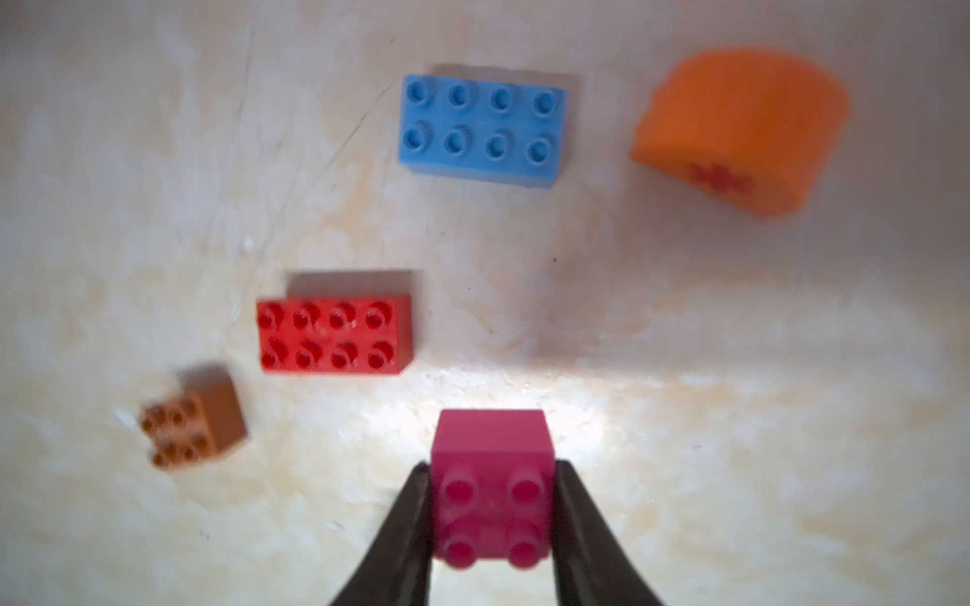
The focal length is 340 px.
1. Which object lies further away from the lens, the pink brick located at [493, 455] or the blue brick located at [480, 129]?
The blue brick.
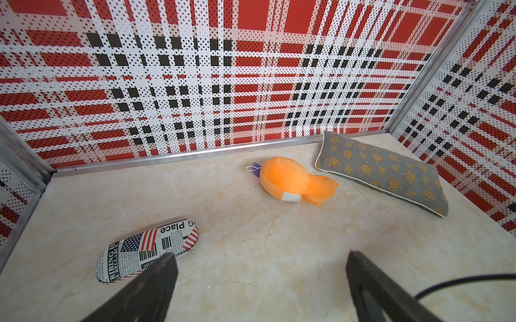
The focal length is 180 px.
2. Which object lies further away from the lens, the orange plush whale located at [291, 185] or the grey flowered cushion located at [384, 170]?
The grey flowered cushion.
